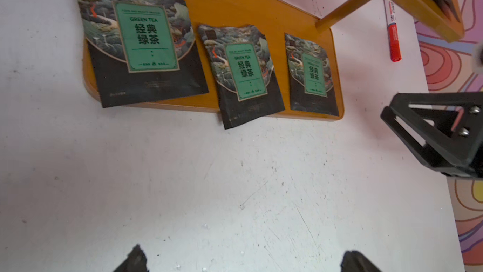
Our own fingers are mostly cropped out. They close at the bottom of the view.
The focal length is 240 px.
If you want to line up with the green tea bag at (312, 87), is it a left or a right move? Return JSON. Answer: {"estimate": "right"}
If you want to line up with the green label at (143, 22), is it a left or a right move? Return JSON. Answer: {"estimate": "left"}
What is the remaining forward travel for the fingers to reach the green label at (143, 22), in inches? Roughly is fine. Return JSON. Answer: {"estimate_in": 5}
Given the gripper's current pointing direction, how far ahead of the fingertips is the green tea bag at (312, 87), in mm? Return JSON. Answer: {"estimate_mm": 209}
